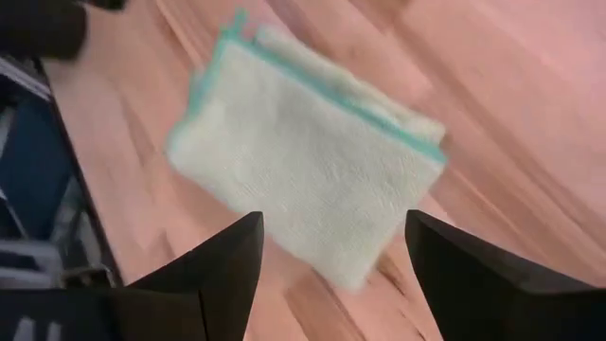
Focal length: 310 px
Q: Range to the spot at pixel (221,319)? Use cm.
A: Its depth is about 6.8 centimeters.
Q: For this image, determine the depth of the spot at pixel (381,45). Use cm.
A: I'd estimate 20.6 centimeters.
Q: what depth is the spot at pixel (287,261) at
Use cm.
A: Looks like 23.6 centimeters.
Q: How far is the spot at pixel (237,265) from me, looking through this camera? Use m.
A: That's 0.077 meters.
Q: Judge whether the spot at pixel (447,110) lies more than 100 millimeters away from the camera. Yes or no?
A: Yes
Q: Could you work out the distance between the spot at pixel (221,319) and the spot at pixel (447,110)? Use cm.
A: Straight line: 16.9 centimeters.
